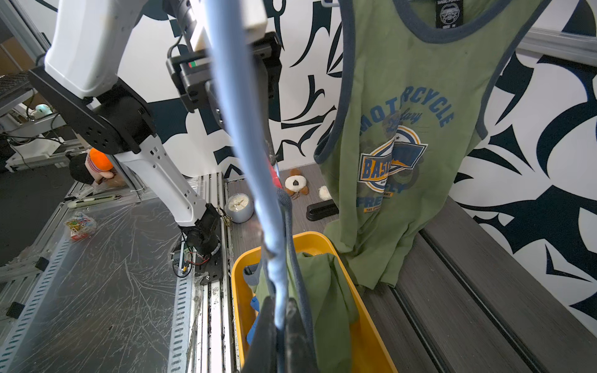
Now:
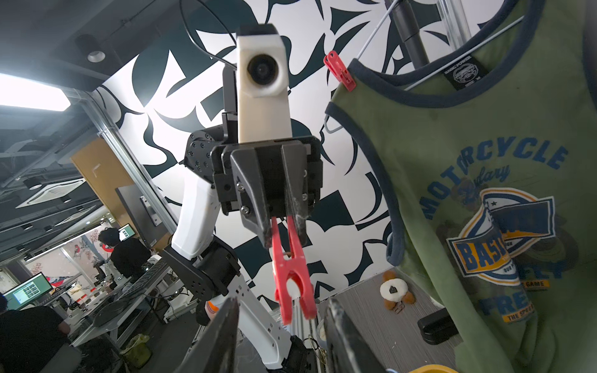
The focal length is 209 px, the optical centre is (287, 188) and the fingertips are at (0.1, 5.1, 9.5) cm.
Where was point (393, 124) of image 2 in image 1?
[379, 32]
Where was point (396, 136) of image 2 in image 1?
[375, 47]
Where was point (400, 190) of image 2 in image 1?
[353, 102]
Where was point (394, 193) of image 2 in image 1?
[348, 103]
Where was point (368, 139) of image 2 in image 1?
[354, 35]
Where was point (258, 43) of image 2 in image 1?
out of view
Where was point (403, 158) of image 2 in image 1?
[369, 72]
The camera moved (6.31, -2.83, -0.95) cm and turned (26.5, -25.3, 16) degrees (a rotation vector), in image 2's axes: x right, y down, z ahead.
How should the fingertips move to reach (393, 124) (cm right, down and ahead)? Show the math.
In image 1: (379, 32)
Lens distortion: small, but non-square pixels can throw off triangulation
Depth ~ 28.2 cm
Right of the camera ~ 14.3 cm
Down from the camera ~ -8.0 cm
From the fingertips = (right, down, depth) - fingertips = (14.3, -8.0, 28.2) - (0.1, 5.1, 9.5) = (14.2, -13.1, 18.7) cm
Between the fingers? no
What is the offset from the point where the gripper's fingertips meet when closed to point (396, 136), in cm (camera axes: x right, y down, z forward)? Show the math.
In image 1: (375, 47)
Lens distortion: small, but non-square pixels can throw off triangulation
Depth ~ 28.4 cm
Right of the camera ~ 14.8 cm
Down from the camera ~ -6.5 cm
From the fingertips = (right, down, depth) - fingertips = (14.8, -6.5, 28.4) - (0.1, 5.1, 9.5) = (14.7, -11.6, 18.9) cm
Between the fingers? no
